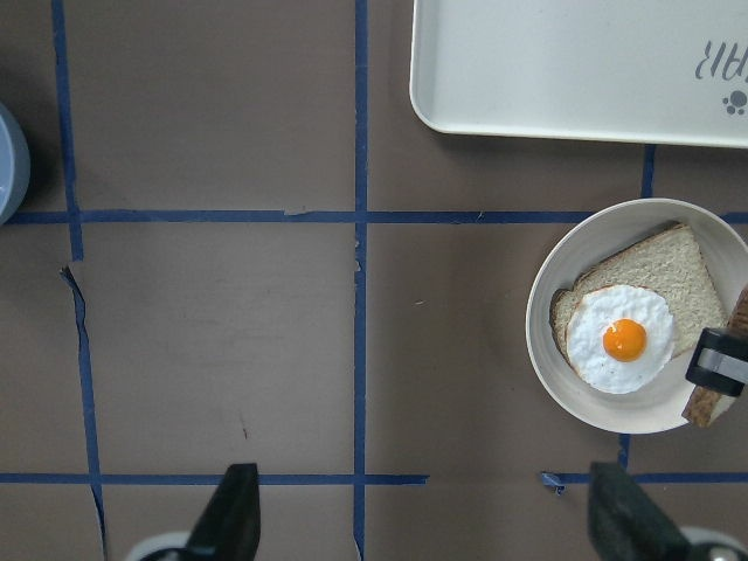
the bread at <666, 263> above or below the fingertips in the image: Above
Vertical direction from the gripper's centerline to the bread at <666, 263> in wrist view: Up
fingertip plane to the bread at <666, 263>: 29.4 centimeters
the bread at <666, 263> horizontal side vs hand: Right
